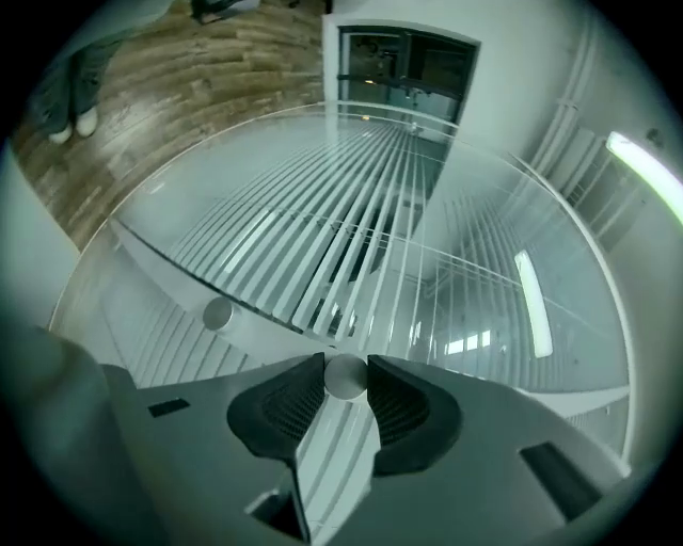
Where in the image do you see a round knob, and how far from the camera (in m)? If it isn't there, say "N/A".
<344, 381>, 0.10 meters
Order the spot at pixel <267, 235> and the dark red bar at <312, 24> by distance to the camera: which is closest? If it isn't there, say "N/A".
N/A
The spot at pixel <493, 275> — depth in m? Round it.
about 0.19 meters
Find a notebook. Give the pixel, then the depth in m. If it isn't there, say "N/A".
N/A
How far does the spot at pixel <396, 273> lie from the point of view of this shot in m? Round it.
about 0.19 meters
